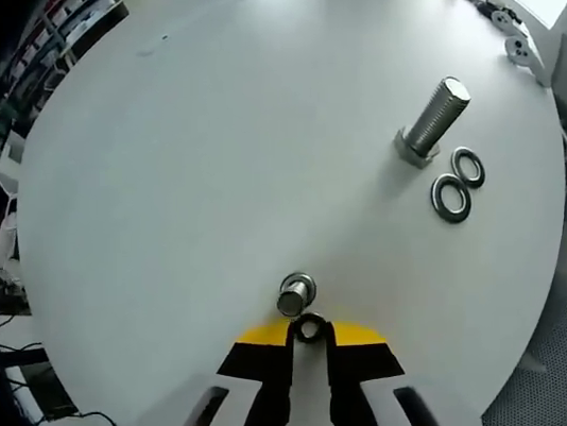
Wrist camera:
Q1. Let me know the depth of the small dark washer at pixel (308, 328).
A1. Approximately 115 mm.

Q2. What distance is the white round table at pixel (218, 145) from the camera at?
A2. Approximately 157 mm.

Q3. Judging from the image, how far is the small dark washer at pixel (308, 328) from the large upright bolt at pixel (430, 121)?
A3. Approximately 137 mm.

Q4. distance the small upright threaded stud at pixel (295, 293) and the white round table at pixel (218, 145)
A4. Approximately 129 mm.

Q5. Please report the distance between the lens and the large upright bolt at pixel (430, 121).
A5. Approximately 99 mm.

